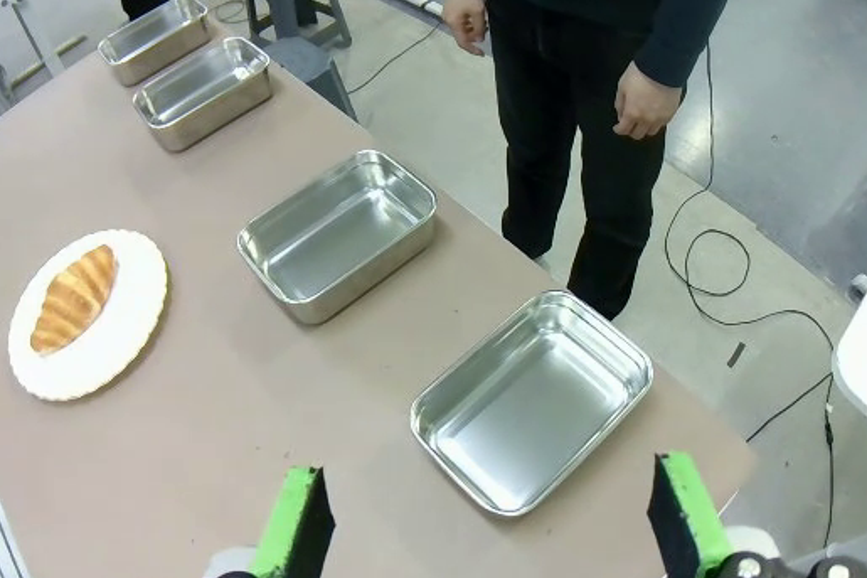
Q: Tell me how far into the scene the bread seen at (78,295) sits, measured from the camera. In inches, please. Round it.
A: About 23 in.
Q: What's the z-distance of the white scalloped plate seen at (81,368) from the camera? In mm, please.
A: 559 mm.
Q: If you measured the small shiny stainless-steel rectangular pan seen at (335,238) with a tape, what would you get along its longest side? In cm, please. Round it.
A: That's around 19 cm.
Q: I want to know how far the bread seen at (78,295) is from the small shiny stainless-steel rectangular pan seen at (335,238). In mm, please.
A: About 298 mm apart.
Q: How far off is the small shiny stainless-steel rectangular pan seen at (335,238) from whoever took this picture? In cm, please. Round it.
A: Approximately 64 cm.
